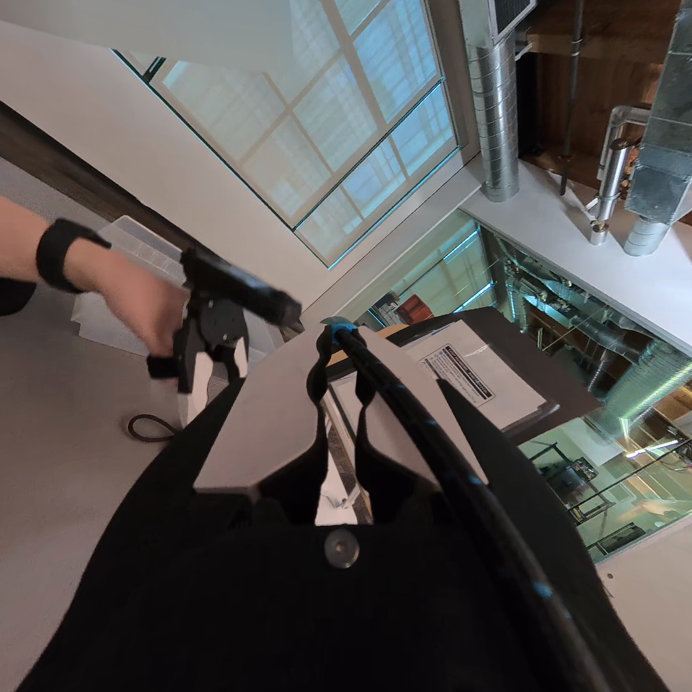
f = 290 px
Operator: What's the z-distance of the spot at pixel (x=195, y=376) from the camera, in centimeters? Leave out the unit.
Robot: 28.2
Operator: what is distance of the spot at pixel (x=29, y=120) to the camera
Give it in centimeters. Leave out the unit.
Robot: 185.3
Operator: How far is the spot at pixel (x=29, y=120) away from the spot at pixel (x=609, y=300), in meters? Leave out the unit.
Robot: 4.336
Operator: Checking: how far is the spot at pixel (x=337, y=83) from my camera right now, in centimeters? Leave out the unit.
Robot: 247.0
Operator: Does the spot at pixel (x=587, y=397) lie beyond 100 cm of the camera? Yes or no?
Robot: No
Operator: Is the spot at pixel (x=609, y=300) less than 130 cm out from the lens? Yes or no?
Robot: No
